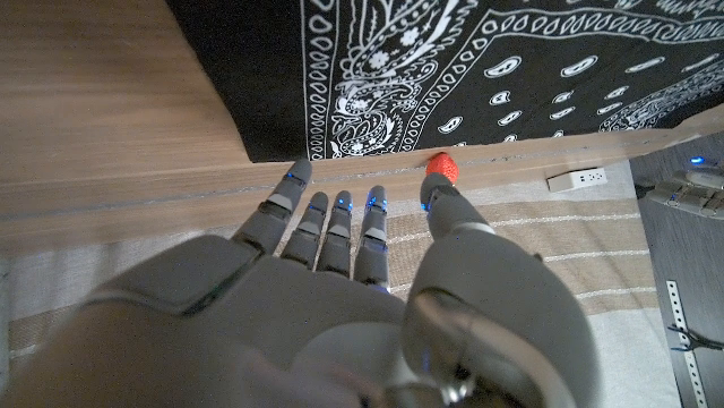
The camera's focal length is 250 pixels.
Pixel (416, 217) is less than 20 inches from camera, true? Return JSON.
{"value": false}
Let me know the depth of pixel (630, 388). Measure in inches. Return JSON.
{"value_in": 30.3}
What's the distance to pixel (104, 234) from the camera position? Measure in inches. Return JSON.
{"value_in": 17.5}
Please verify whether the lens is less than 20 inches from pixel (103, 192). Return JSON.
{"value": true}
